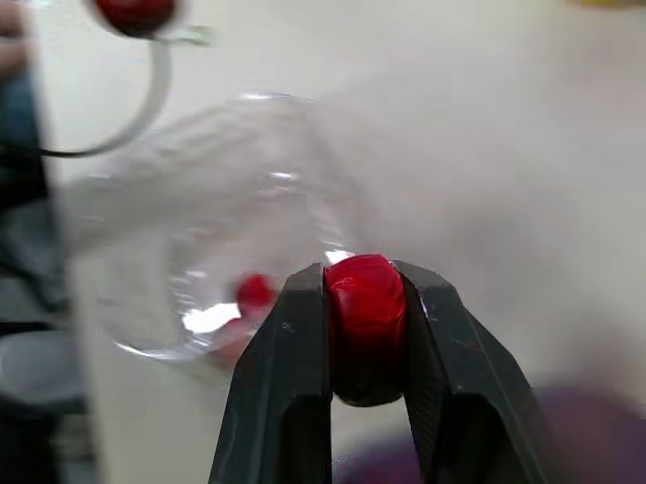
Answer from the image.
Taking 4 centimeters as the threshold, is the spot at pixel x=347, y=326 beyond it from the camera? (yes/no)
Yes

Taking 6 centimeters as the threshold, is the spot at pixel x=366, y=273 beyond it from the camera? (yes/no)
Yes

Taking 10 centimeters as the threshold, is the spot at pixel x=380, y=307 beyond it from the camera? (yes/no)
No

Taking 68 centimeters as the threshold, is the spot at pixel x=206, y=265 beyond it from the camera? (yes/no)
No

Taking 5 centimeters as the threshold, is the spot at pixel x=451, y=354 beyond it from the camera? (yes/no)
Yes

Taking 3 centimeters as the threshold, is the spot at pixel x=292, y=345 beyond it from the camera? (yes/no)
Yes

